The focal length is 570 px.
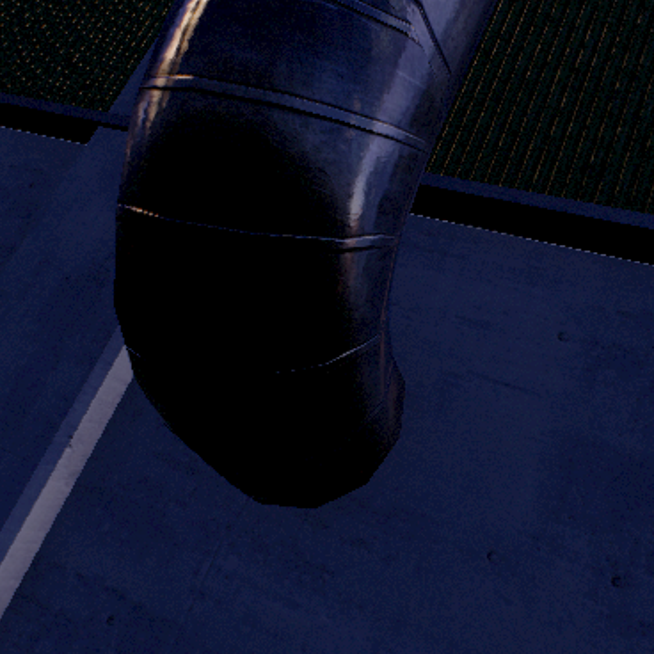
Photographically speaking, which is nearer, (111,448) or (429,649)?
(429,649)

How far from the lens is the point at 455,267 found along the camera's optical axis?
2.86m

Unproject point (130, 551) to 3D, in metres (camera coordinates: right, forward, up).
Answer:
(-0.90, 2.78, -1.07)

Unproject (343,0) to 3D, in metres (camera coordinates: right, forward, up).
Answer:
(0.07, 1.71, 0.93)

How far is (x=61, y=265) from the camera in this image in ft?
11.2

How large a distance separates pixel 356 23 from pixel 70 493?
2.55 m

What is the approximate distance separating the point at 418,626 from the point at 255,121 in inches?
76.8

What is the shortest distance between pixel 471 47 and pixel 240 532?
7.47ft

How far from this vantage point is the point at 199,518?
273 cm

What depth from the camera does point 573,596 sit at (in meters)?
2.06

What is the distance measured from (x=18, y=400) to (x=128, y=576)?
106 cm

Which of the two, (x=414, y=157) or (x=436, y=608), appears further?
(x=436, y=608)

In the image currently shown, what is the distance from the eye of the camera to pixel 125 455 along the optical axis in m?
3.01

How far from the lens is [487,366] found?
2.58 metres

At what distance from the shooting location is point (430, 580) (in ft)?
7.44

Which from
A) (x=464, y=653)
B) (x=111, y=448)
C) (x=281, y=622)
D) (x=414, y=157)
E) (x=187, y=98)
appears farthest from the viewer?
(x=111, y=448)

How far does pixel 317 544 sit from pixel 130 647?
94 cm

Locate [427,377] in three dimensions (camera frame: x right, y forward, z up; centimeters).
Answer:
(49, 265, -25)

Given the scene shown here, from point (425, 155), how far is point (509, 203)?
738mm

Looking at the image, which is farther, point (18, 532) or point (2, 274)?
point (2, 274)

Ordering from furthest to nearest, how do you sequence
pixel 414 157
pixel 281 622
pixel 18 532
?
pixel 18 532 > pixel 281 622 > pixel 414 157

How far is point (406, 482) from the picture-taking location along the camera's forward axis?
97.5 inches

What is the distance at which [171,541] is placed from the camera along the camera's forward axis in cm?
273
